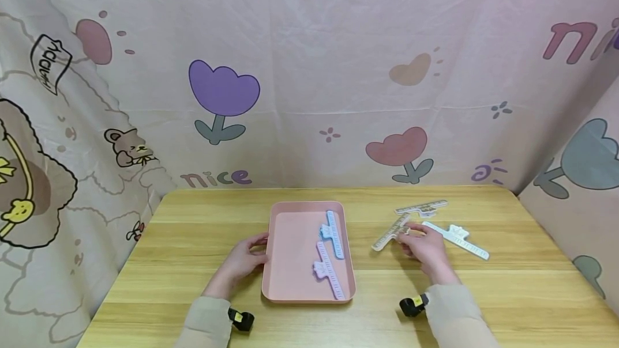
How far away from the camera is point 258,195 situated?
0.774m

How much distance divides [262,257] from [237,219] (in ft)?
0.609

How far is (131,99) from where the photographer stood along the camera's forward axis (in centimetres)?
52.3

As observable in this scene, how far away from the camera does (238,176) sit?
75.2 centimetres

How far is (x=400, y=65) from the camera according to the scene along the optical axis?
514mm

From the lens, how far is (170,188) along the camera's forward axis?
2.544 feet

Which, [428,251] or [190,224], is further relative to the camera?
[190,224]

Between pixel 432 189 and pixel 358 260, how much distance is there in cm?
35.0

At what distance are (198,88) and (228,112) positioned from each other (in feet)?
0.264

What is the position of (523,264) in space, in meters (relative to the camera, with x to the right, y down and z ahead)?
(0.459, 0.216, 0.613)

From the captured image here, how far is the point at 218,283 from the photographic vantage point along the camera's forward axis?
0.474 metres

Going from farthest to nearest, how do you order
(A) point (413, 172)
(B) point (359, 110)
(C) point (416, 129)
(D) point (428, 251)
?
(A) point (413, 172)
(C) point (416, 129)
(B) point (359, 110)
(D) point (428, 251)

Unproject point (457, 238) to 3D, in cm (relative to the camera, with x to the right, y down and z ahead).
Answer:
(34.3, 16.7, 65.5)

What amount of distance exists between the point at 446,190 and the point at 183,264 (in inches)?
28.91

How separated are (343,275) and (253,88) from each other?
1.564ft

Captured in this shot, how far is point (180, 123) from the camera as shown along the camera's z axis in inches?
23.34

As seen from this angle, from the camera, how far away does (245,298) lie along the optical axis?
1.823 feet

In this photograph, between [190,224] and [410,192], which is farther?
[410,192]

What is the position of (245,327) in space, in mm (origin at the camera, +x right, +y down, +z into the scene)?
(-114, 300, 477)

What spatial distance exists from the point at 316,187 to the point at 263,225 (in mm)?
208

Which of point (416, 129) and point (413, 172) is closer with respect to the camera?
point (416, 129)

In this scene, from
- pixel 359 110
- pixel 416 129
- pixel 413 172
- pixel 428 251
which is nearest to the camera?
pixel 428 251

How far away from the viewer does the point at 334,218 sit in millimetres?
703
